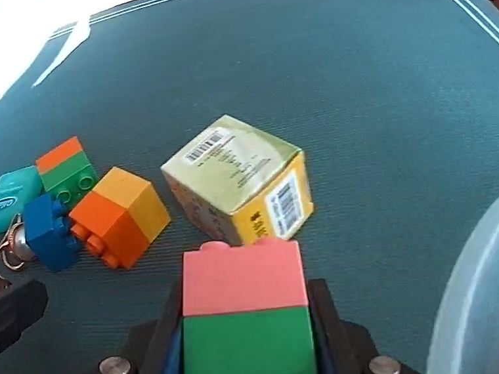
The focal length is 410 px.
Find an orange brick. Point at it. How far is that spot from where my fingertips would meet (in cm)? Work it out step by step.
Where the fingertips would meet: pixel (250, 300), depth ≈ 12.9 cm
Orange brick: pixel (104, 224), depth ≈ 18.3 cm
Forward = object depth - fingertip depth = 18.3 - 12.9 = 5.4 cm
Right of the fingertips ≈ -6.9 cm
Down from the fingertips ≈ -2.0 cm
Total distance = √(forward² + right² + down²) = √(5.4² + (-6.9)² + (-2.0)²) = 9.0 cm
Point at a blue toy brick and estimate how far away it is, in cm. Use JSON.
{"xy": [49, 239], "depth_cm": 19.1}
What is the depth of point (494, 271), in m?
0.126
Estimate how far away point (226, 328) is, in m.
0.092
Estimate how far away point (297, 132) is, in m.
0.239
